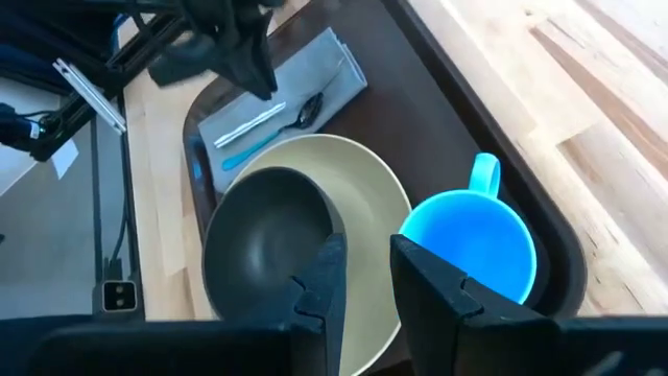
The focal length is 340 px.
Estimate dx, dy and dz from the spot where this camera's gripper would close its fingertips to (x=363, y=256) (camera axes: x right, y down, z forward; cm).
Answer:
(1.4, 4.8, 23.0)

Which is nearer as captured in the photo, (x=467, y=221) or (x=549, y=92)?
(x=467, y=221)

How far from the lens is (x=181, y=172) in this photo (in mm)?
520

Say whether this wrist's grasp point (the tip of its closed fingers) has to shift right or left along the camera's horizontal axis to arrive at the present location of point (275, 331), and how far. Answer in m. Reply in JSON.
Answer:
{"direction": "left", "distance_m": 0.017}

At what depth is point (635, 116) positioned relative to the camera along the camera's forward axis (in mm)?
269

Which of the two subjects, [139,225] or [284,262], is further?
[139,225]

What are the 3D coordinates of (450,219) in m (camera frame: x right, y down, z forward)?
(0.080, 0.022, 0.246)

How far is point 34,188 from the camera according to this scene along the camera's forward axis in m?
2.79

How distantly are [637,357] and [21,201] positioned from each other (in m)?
3.90

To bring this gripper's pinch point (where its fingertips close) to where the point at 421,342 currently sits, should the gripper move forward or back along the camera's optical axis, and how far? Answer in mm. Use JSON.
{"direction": "back", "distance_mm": 30}

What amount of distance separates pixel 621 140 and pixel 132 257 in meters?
0.62

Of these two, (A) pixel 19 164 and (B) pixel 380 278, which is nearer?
(B) pixel 380 278

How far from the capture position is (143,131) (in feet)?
1.98

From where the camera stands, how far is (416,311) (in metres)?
0.08

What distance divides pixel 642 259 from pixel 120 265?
609mm

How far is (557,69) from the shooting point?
30.5 cm

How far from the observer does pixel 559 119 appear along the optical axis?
0.29 meters

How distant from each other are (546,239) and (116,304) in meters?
0.52

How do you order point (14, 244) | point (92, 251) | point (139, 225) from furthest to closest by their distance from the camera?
point (14, 244)
point (92, 251)
point (139, 225)

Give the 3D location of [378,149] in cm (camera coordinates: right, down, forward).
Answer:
(4.2, -4.3, 36.9)

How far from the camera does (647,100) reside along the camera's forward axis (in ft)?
0.88

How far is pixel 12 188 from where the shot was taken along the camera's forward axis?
9.864 feet

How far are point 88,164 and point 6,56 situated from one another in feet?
3.02

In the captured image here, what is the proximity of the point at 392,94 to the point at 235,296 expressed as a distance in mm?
268

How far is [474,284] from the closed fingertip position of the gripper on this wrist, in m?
0.04

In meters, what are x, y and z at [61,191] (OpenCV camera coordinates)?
(-2.109, 0.015, 2.556)

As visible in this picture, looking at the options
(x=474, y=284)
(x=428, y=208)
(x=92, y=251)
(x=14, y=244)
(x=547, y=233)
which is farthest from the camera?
(x=14, y=244)
